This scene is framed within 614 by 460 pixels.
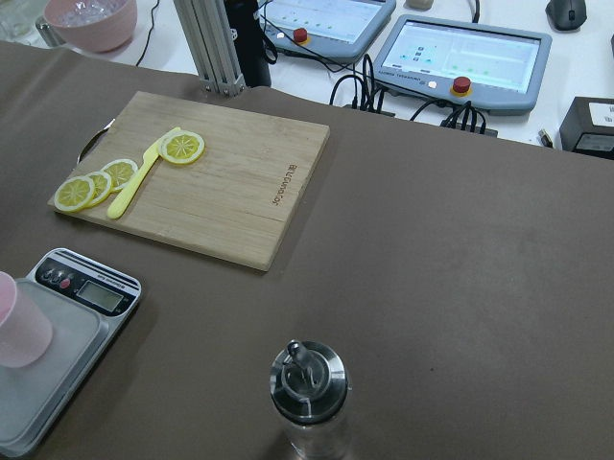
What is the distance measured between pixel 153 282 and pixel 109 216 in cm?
11.1

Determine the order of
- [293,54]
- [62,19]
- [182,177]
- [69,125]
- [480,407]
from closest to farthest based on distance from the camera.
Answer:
[480,407] → [182,177] → [69,125] → [293,54] → [62,19]

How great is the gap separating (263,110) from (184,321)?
0.34 metres

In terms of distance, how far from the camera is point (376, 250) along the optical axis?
1.744 ft

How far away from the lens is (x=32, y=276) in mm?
530

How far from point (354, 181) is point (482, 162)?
0.17m

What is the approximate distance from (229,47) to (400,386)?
1.693ft

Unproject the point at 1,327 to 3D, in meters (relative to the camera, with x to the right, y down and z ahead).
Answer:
(-0.273, 0.088, 0.394)

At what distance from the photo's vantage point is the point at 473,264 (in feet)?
1.67

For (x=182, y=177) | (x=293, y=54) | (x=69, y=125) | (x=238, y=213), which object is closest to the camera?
(x=238, y=213)

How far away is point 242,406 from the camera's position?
1.462ft

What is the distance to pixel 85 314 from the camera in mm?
479

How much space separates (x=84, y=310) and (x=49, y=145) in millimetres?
340

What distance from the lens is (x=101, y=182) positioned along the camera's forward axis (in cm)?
60.1

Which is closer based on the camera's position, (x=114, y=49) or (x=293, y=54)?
(x=293, y=54)

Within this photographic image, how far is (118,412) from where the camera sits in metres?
0.45

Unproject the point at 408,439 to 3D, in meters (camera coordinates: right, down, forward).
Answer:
(0.094, 0.198, 0.415)

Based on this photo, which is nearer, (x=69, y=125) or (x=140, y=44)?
(x=69, y=125)

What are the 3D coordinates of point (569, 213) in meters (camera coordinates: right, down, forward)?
(0.315, -0.019, 0.535)

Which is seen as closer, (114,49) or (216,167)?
(216,167)

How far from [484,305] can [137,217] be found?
1.419 ft

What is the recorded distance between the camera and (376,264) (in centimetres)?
52.1

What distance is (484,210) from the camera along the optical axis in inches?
21.58
